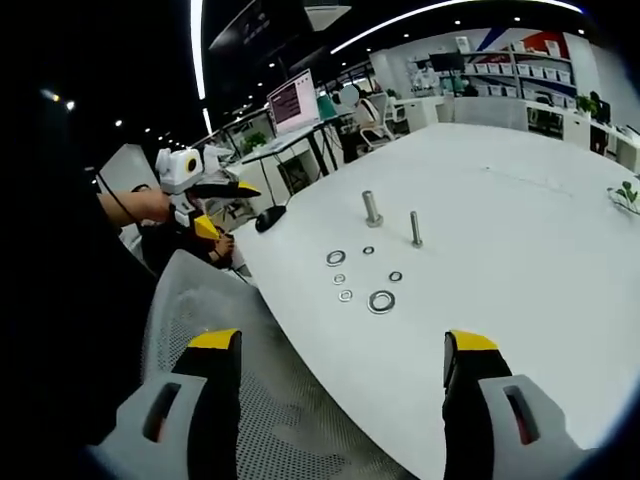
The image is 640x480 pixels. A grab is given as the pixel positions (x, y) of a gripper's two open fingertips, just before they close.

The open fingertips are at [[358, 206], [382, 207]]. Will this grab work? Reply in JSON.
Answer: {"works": true}

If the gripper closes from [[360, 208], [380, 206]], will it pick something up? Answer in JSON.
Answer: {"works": true}

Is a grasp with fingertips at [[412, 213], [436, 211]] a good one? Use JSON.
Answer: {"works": false, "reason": "misses"}

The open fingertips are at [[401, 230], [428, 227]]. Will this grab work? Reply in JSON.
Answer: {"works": true}

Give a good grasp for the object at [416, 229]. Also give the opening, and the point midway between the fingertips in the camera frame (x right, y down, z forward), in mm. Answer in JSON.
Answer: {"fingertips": [[405, 232], [425, 227]], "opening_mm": 32, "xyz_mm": [133, -21, 300]}

